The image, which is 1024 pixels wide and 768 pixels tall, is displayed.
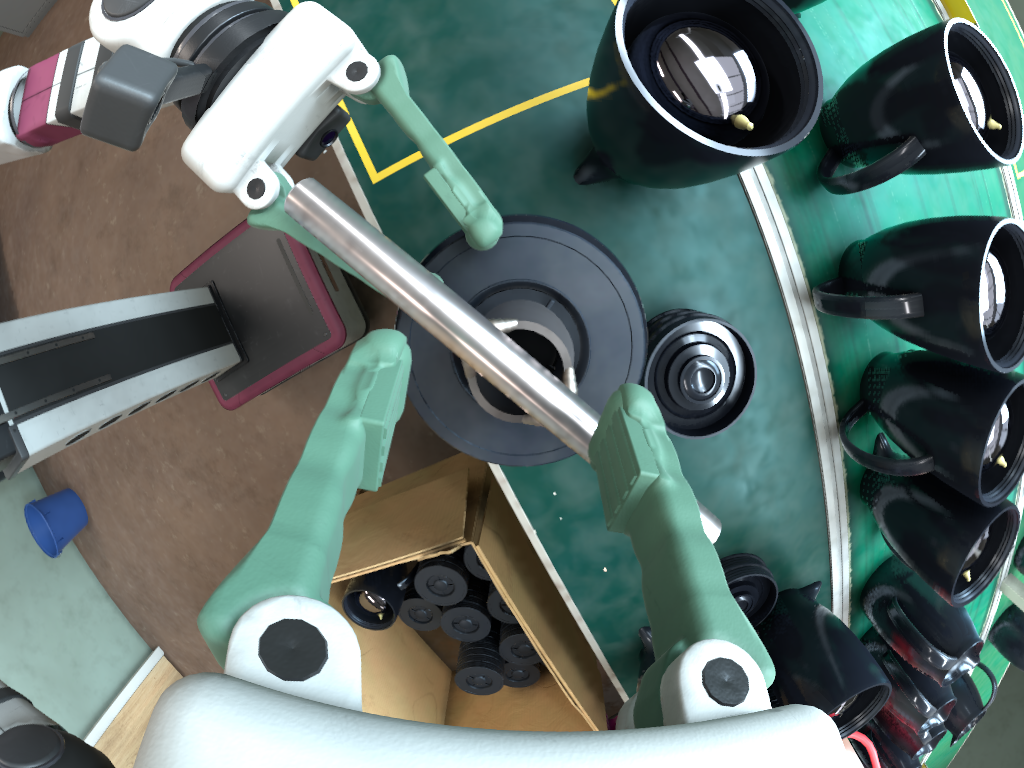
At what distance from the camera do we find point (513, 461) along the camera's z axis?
0.742ft

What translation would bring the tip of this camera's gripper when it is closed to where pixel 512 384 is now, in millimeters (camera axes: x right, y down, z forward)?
(2, -5, 19)

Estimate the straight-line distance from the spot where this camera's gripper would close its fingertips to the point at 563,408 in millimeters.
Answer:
29

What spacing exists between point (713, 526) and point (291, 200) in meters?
0.207

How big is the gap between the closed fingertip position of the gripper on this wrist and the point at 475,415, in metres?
0.088

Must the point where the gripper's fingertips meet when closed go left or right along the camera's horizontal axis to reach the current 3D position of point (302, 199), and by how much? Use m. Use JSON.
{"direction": "left", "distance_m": 0.072}

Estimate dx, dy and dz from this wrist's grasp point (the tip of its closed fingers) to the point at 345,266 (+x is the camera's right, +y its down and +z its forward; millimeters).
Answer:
(-67, -54, 40)

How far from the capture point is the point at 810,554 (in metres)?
0.512

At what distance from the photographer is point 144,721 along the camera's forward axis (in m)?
1.271

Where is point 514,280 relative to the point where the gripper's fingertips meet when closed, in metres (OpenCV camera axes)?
(0.003, -0.053, 0.068)

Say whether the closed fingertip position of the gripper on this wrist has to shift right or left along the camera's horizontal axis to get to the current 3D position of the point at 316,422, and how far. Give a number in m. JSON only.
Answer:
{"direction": "left", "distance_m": 0.039}

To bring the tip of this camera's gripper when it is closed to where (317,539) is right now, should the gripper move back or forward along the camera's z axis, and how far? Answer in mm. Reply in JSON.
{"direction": "back", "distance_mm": 69}

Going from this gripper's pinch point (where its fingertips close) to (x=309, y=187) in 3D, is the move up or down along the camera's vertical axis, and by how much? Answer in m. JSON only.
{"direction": "up", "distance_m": 0.075}

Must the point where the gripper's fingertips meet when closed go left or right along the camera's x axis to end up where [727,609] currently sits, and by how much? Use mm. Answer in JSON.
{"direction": "right", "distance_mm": 43}

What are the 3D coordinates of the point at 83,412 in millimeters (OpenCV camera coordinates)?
(-658, 44, 475)

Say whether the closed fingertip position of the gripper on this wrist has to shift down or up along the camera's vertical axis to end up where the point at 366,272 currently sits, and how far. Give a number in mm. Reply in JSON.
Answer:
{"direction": "up", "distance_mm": 44}

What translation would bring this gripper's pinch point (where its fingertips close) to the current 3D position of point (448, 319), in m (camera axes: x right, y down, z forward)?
(-0.019, -0.027, 0.014)

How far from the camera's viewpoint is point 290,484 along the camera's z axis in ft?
0.241
